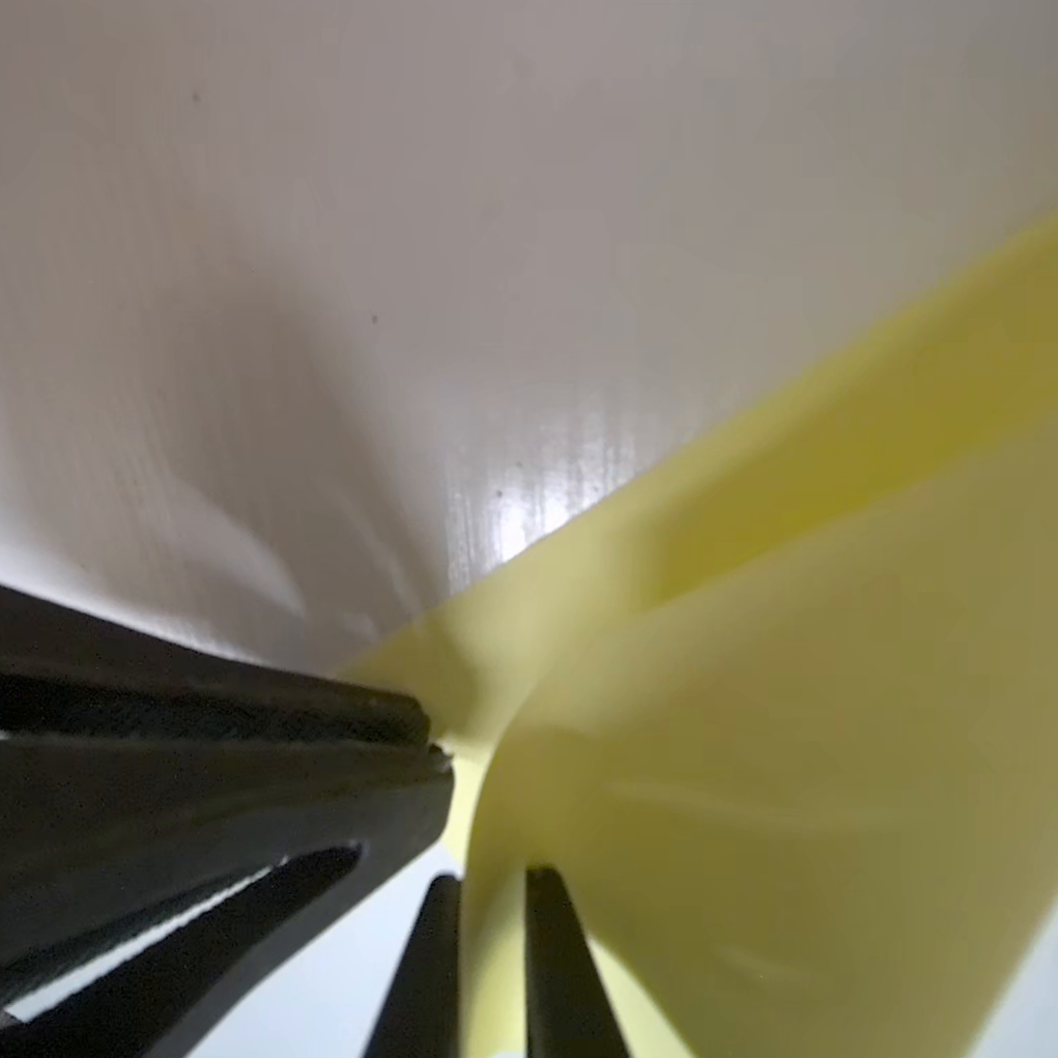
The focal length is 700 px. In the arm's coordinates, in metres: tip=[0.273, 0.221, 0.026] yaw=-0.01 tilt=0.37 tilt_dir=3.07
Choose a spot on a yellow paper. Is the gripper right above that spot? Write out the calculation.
Yellow paper: pixel (1012, 488)
Where the gripper would land: (524, 827)
Gap right in the image ≈ 0.049 m
Gap up in the image ≈ 0.059 m
Image right, in the arm's axes = (cos(yaw), sin(yaw)) = (cos(-0.01), sin(-0.01)) = (1.000, -0.010)
Image up, in the arm's axes = (-sin(yaw), cos(yaw)) = (0.010, 1.000)
Move = gap right × image right + gap up × image up = 0.049 × (1.000, -0.010) + 0.059 × (0.010, 1.000) = (0.050, 0.059) m
Target = tip + move = (0.273, 0.221) + (0.050, 0.059) = (0.323, 0.280) m
Length of the move = √(0.050² + 0.059²) = 0.077 m
Lined up (within 0.02 m)? 0.077 ≥ 0.02, so no
